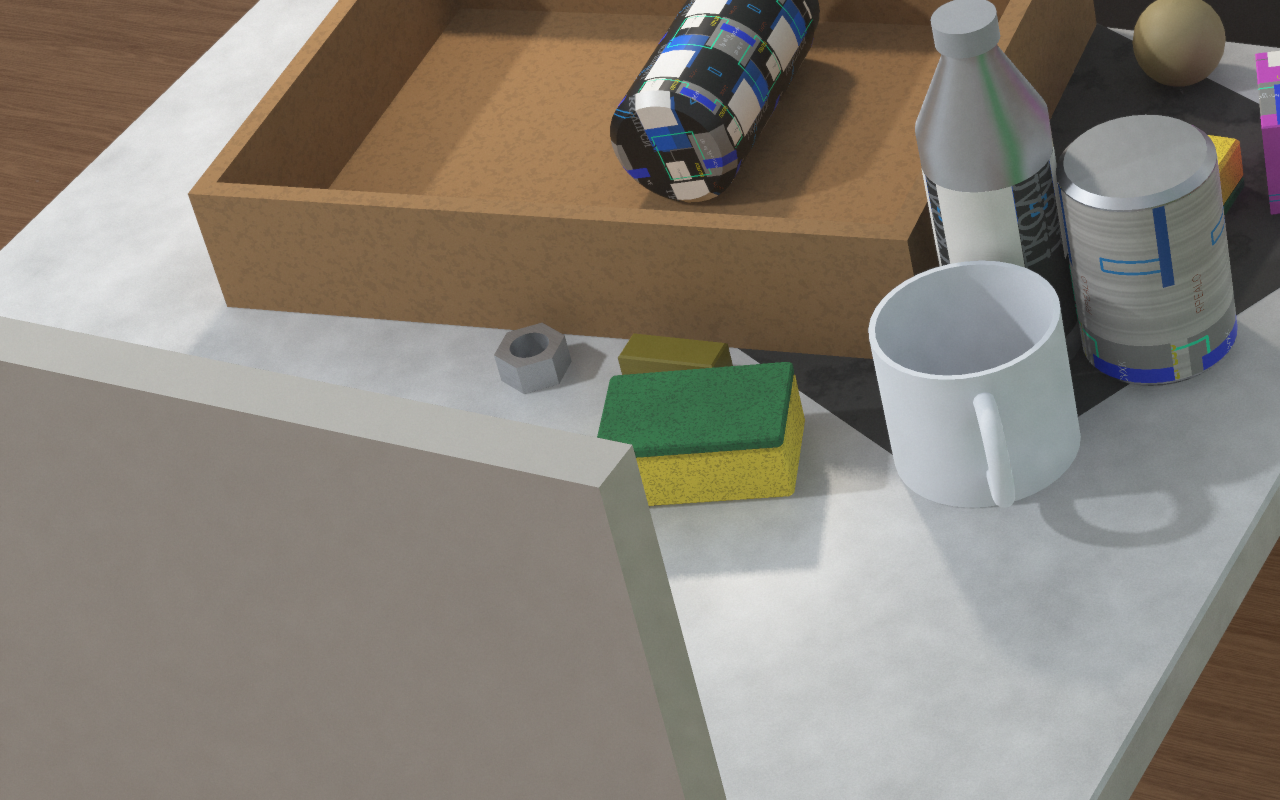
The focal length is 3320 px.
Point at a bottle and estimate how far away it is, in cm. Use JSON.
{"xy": [991, 158], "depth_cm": 151.6}
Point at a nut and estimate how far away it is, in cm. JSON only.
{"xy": [532, 358], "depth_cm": 166.2}
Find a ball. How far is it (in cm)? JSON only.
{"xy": [1179, 41], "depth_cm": 172.9}
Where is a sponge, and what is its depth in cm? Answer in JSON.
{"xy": [709, 431], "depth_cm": 155.4}
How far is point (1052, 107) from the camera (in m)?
1.765
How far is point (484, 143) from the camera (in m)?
1.853
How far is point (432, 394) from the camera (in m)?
1.685
